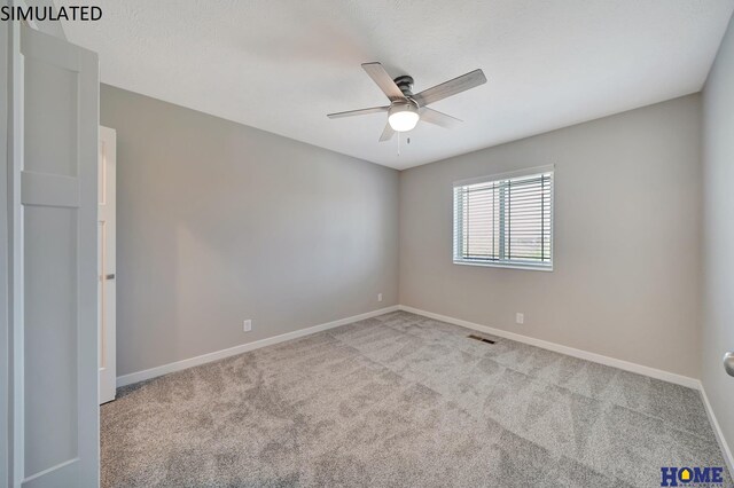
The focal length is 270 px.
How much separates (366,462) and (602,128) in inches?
138

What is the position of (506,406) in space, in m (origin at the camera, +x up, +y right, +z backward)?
(-1.20, 1.03, -2.02)

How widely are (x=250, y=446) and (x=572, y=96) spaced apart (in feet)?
11.6

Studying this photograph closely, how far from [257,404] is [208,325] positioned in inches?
43.5

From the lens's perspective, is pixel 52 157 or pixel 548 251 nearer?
pixel 52 157

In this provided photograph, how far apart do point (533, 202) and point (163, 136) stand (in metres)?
3.90

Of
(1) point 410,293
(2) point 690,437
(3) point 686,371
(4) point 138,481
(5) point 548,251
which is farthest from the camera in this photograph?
(1) point 410,293

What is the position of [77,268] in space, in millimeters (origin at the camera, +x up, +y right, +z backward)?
(-88, -1035, -975)

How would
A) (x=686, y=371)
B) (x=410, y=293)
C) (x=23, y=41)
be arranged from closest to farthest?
(x=23, y=41), (x=686, y=371), (x=410, y=293)

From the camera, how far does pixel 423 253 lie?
4.38m

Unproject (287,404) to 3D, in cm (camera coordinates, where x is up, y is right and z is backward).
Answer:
(-120, -59, -203)

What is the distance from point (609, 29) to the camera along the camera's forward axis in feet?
5.18

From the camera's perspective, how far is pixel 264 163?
308cm

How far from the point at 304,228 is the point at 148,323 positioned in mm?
1791

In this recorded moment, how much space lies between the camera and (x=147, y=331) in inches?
94.1

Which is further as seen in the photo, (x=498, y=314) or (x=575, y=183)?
(x=498, y=314)

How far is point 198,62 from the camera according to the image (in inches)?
75.7

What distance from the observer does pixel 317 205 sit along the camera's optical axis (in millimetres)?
3588

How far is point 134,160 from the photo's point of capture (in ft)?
7.58

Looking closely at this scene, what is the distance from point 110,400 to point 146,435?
24.9 inches

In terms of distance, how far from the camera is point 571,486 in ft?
4.50

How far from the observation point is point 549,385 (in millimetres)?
2301

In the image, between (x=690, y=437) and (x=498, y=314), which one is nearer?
(x=690, y=437)
